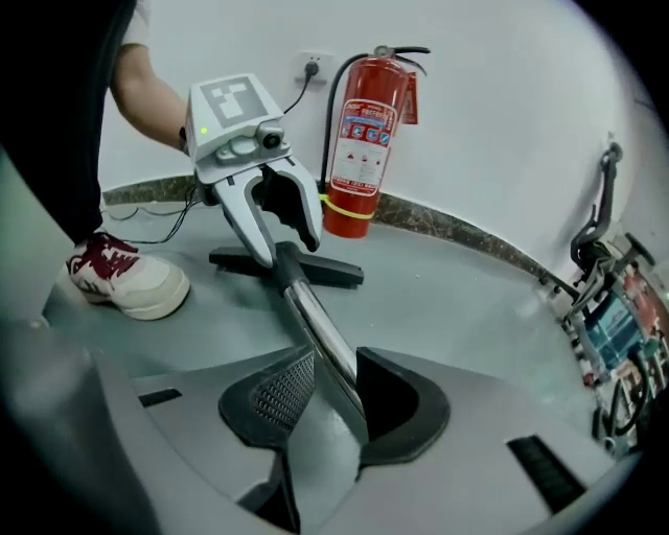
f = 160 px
Looking at this photo, what's the depth of the chrome wand at (319, 325)?
Answer:
Roughly 0.150 metres from the viewpoint.
Looking at this photo, what's the depth of point (323, 381)?
Answer:
Roughly 0.157 metres from the viewpoint.
Looking at this photo, what's the depth of point (249, 321)?
Answer:
Roughly 0.191 metres from the viewpoint.
Looking at this photo, what's the depth of the nozzle at (325, 275)?
Answer:
Roughly 0.253 metres from the viewpoint.
Looking at this photo, what's the depth of the fire extinguisher at (361, 147)?
Answer:
Roughly 0.273 metres from the viewpoint.
Looking at this photo, what's the depth of point (279, 364)?
Answer:
Roughly 0.077 metres from the viewpoint.
Work out how far point (329, 216) is from the camera's viewpoint.
Answer:
Approximately 0.394 metres.
